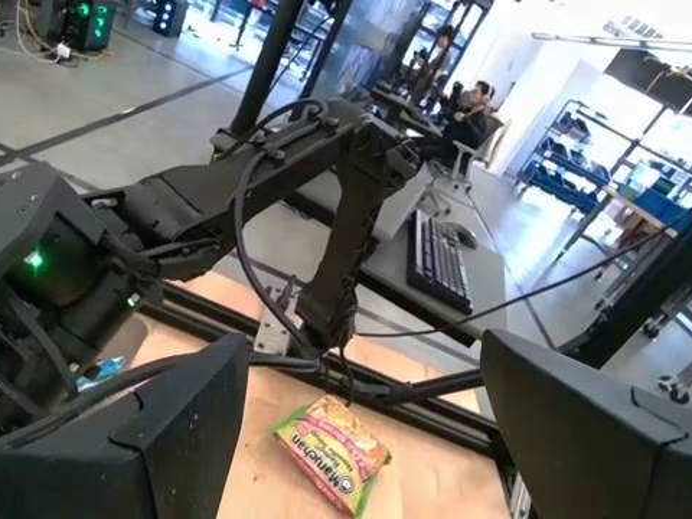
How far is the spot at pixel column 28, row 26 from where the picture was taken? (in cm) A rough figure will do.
379 centimeters
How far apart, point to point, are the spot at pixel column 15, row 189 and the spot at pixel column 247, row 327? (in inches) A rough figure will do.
20 inches
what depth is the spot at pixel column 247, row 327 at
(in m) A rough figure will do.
0.74 meters
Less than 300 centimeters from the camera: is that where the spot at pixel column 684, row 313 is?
No
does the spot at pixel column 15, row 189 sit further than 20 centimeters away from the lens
Yes
